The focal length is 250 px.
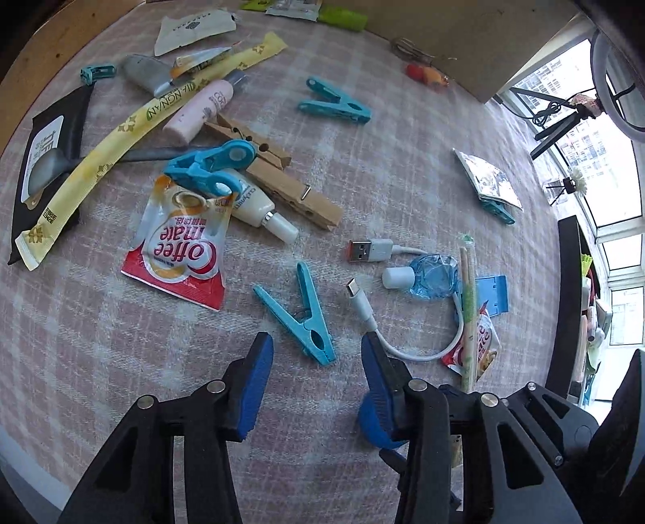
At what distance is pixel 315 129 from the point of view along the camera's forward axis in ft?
0.493

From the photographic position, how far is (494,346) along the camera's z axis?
0.530 ft

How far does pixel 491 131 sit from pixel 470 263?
0.248m

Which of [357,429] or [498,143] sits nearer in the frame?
[357,429]

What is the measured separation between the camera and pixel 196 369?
0.112 m

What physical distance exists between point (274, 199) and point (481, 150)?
0.251 metres

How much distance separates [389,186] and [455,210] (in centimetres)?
6.9

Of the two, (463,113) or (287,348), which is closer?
(287,348)

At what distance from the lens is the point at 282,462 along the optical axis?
11.7 centimetres

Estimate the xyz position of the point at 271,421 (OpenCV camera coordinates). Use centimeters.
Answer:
(-2.6, 8.3, 12.0)

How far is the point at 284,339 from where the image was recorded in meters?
0.128

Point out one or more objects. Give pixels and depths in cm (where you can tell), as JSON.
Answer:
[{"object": "black pack", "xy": [70, 121]}, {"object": "yellow sachet strip", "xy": [133, 129], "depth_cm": 9.6}, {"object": "blue clip", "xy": [214, 161], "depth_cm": 11.7}, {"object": "wooden clothespin", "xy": [282, 186], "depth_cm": 12.6}, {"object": "white tube", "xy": [258, 208], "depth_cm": 12.2}, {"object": "black storage box", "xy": [569, 306]}]

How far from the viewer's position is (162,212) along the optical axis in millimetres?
106

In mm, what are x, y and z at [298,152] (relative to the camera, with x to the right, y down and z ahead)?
(-13, -77, 144)

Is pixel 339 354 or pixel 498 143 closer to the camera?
pixel 339 354

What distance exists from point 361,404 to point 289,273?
9.2 centimetres

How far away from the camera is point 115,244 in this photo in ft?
0.341

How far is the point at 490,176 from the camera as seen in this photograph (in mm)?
193
